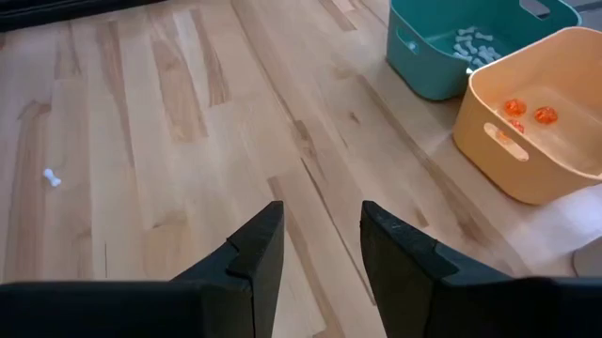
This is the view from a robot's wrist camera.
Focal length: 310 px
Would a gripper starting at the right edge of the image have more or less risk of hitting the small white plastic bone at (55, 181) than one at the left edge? Less.
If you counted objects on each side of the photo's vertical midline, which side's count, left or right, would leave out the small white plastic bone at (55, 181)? Right.
